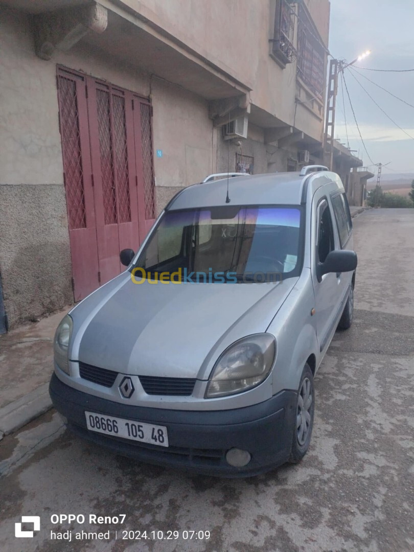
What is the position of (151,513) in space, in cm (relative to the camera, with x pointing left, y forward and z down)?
(31, 221, 133)

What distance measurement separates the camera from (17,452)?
111 inches

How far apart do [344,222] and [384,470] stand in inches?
117

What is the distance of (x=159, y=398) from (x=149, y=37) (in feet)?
17.7

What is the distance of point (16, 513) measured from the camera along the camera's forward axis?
227 cm

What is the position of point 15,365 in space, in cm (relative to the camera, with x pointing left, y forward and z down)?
(194, 402, 91)

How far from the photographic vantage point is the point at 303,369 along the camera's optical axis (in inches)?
98.0

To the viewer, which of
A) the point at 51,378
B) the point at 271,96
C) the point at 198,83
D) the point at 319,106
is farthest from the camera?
the point at 319,106

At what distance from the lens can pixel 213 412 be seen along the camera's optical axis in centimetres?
206

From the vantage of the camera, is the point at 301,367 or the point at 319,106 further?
the point at 319,106

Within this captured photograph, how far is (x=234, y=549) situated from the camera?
1979 millimetres

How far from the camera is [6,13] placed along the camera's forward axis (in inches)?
180

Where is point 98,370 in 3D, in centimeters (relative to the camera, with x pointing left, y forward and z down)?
(64, 234, 56)

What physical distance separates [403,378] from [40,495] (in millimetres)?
3156

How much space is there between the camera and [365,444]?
9.05 feet

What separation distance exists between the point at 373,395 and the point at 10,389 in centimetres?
319

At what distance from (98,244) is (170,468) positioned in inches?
180

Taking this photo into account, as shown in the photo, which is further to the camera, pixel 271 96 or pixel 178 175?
pixel 271 96

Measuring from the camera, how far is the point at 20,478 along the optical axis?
257 centimetres

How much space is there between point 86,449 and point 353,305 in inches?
163

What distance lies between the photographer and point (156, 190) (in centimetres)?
784

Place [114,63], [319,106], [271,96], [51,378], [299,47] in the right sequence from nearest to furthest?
[51,378] < [114,63] < [271,96] < [299,47] < [319,106]

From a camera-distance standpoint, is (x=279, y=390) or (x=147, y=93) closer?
(x=279, y=390)
